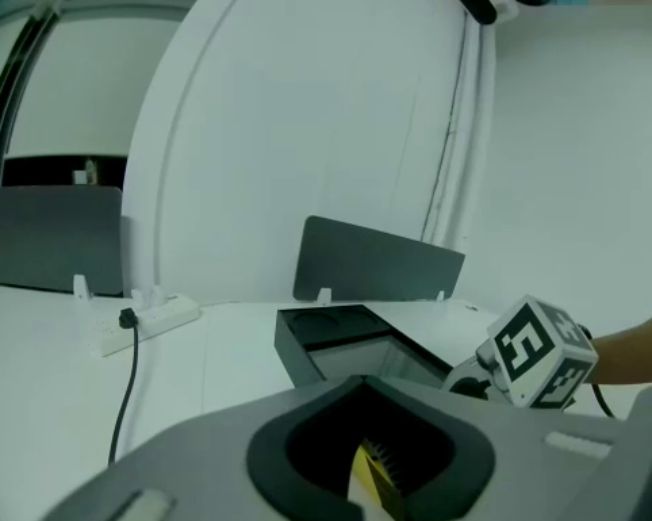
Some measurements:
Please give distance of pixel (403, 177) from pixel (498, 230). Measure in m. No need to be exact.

0.59m

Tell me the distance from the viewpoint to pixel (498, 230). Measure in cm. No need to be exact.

81cm

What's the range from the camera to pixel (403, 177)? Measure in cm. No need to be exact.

75cm

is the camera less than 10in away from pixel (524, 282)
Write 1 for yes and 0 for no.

0

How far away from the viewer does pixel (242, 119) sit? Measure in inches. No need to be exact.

19in

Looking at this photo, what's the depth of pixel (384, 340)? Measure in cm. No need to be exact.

35cm

